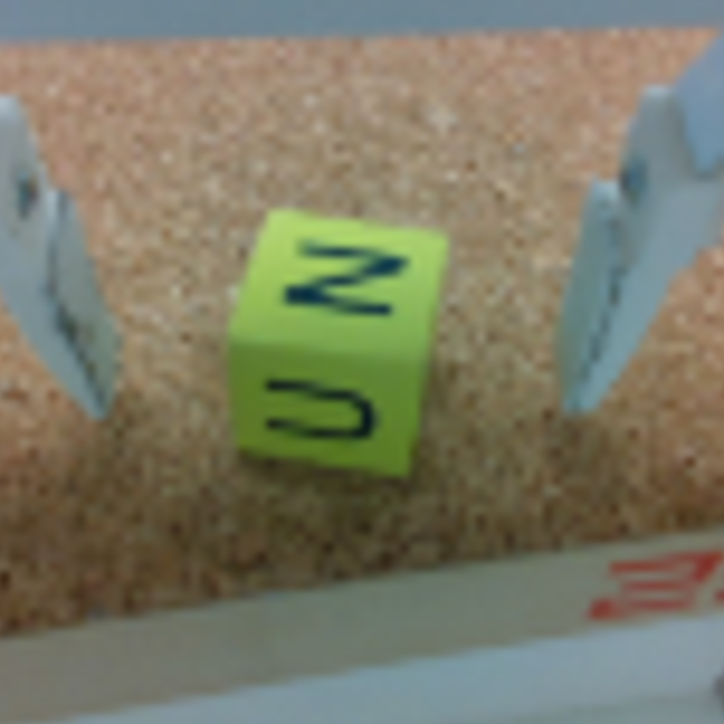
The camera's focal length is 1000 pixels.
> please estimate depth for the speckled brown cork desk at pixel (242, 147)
26 centimetres.
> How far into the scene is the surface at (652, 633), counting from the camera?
24 centimetres.
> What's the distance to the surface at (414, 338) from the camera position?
17 centimetres.
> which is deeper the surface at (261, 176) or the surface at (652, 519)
The surface at (261, 176).
